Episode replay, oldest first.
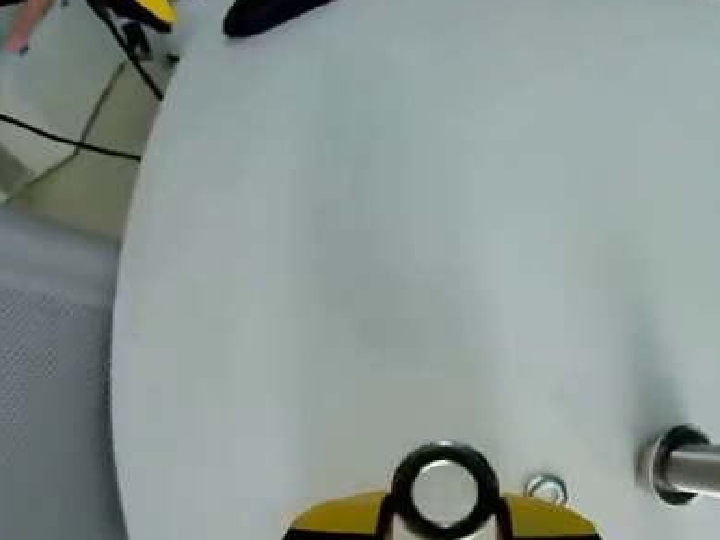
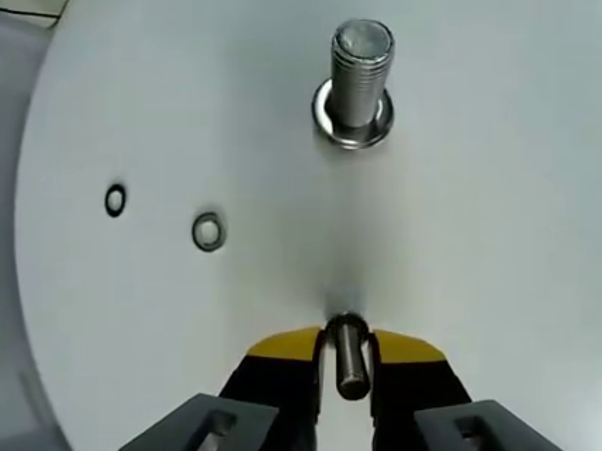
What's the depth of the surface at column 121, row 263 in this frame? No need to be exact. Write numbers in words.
Fifteen centimetres.
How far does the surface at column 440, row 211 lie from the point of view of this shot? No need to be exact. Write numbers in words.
Thirteen centimetres.
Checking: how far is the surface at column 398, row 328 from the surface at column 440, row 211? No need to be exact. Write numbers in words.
Six centimetres.
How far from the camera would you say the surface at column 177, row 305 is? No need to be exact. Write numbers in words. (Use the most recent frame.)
Fourteen centimetres.
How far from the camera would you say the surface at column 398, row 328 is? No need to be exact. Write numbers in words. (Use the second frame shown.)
Thirteen centimetres.
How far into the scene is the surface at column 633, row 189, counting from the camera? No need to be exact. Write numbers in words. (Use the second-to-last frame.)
Seventeen centimetres.
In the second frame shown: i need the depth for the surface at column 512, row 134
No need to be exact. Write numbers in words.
Thirteen centimetres.
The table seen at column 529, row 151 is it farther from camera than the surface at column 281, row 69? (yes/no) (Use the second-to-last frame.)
No.
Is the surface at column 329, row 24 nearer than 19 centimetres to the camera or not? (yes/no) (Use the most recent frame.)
Yes.
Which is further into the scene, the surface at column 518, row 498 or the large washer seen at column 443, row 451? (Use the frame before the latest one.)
The large washer seen at column 443, row 451.
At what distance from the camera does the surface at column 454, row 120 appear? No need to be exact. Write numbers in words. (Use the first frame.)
Twenty-one centimetres.
